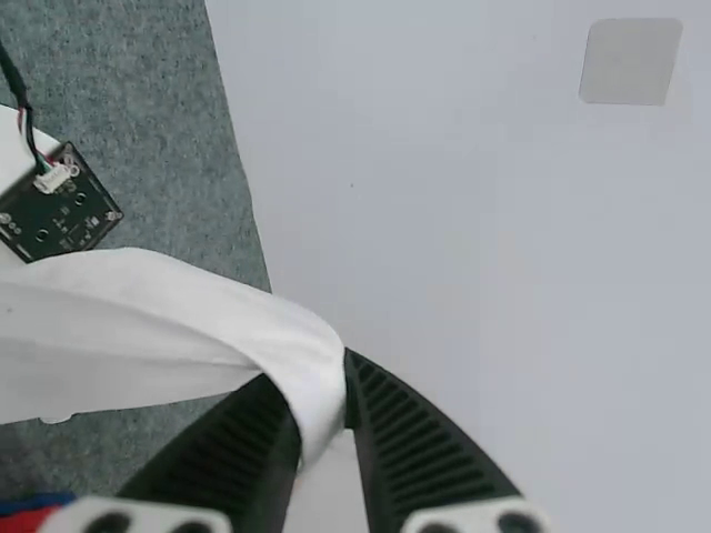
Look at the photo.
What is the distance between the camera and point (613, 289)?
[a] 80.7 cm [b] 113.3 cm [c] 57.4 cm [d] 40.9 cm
[d] 40.9 cm
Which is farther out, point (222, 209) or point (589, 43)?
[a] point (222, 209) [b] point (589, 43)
[a] point (222, 209)
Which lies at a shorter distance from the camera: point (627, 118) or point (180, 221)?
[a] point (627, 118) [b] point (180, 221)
[a] point (627, 118)
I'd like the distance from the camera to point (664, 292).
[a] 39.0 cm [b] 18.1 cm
[a] 39.0 cm
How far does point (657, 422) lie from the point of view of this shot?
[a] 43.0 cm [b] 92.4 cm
[a] 43.0 cm
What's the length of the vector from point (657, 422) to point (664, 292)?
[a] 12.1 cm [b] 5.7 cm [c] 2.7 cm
[a] 12.1 cm
